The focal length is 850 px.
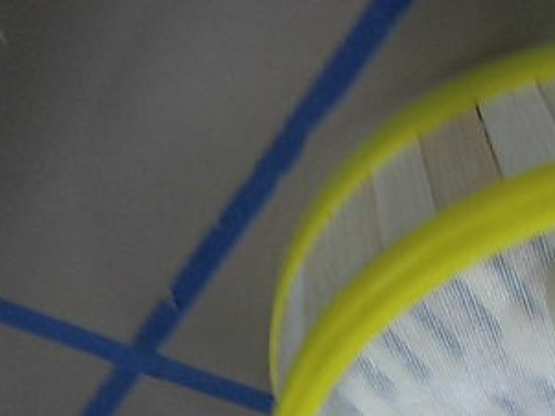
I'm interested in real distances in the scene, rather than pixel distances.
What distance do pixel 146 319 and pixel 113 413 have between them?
1.85 inches

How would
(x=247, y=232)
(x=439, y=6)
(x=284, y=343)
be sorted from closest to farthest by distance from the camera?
(x=439, y=6) → (x=284, y=343) → (x=247, y=232)

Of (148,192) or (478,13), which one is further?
(148,192)

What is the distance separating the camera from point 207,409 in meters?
0.317

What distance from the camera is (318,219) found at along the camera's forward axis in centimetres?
25.2

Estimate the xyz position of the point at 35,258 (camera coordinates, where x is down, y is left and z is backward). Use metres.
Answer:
(0.015, 0.073, -0.276)

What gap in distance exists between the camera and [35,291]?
0.283 meters

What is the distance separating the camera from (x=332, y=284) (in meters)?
0.226

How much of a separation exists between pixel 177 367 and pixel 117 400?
0.027 m

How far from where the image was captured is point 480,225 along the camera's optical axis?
0.197 metres

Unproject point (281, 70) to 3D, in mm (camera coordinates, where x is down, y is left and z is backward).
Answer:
(-38, -1, -236)

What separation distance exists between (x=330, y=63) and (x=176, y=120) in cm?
4.7

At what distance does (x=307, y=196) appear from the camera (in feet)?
0.858

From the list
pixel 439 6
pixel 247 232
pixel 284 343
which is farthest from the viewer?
pixel 247 232

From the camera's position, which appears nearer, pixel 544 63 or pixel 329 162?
pixel 544 63

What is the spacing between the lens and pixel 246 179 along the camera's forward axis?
258 mm

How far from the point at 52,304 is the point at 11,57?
87mm

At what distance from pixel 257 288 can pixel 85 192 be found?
62 millimetres

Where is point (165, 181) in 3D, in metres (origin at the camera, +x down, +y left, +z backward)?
(-0.008, 0.032, -0.258)

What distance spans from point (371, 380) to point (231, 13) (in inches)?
4.67

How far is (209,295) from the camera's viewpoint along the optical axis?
0.285 m

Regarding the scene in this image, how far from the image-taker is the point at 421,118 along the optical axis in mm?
235

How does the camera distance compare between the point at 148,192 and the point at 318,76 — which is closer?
the point at 318,76
